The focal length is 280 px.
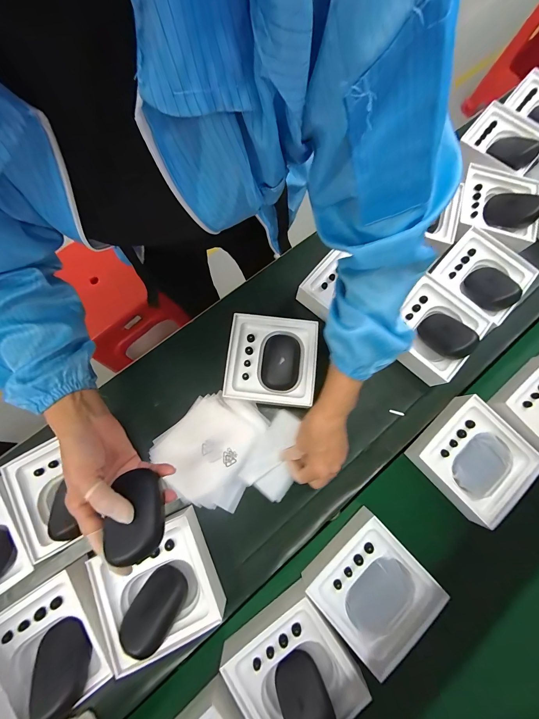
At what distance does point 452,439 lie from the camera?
1.406 feet

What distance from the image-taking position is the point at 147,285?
56.7 centimetres

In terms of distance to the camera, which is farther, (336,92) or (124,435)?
(124,435)

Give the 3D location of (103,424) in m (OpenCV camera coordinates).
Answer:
(-0.186, 0.073, 0.317)

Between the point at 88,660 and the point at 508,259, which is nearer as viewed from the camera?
the point at 88,660

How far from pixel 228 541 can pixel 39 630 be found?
0.248m

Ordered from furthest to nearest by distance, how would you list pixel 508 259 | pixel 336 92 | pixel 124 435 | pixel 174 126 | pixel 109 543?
1. pixel 508 259
2. pixel 124 435
3. pixel 109 543
4. pixel 174 126
5. pixel 336 92

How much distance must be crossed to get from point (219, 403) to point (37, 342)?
24.3cm

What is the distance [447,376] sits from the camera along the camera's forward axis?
434 mm

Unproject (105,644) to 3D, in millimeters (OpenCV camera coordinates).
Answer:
(-197, 343, 340)

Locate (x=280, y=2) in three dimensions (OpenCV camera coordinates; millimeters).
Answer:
(4, -143, 113)

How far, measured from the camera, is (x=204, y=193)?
233mm

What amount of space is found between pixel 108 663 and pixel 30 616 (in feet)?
0.388

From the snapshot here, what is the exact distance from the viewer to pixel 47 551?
370mm

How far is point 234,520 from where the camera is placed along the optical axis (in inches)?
17.14

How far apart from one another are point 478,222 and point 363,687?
28.67 inches

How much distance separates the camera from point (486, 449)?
1.372 feet

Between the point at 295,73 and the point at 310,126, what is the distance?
0.112ft

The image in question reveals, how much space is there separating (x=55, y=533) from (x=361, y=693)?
0.426 meters

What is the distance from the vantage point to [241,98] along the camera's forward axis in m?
0.156

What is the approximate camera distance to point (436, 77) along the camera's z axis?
160mm

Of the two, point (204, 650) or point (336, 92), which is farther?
point (204, 650)

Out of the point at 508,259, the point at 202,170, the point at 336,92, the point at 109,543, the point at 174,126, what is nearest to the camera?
the point at 336,92
